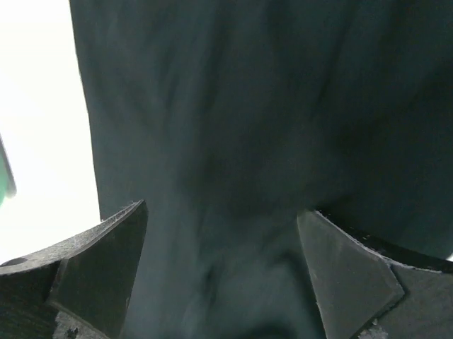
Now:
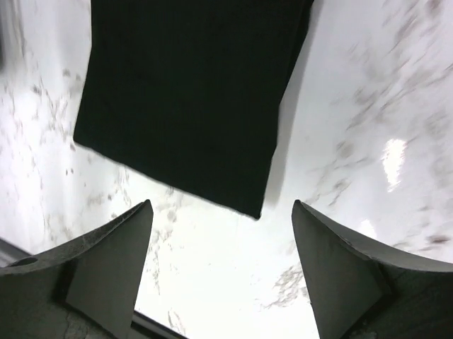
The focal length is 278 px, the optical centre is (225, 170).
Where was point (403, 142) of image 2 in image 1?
out of view
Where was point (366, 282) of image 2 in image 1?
on the gripper
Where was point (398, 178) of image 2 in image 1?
out of view
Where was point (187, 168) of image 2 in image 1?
out of view
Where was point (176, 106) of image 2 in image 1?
[205, 281]
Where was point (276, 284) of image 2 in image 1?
out of view
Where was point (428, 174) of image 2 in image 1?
out of view
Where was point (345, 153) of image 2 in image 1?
out of view
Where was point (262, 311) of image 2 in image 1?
out of view
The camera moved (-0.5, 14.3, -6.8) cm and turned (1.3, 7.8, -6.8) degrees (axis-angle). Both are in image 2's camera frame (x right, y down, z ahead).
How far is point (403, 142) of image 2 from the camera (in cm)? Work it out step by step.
Same point in image 1: out of view, so can't triangulate
Estimated depth ~ 20.1 cm
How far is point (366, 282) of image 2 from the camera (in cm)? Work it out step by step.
Same point in image 1: it moves with the camera, so can't triangulate
Estimated depth ~ 7.2 cm
